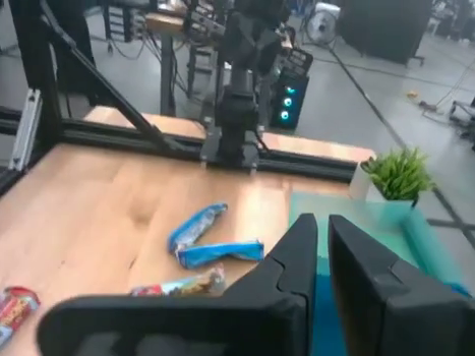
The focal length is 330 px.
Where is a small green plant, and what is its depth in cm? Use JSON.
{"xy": [396, 171], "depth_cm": 63.4}
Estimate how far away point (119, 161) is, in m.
0.684
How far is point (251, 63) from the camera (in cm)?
45.2
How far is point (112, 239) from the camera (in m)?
0.512
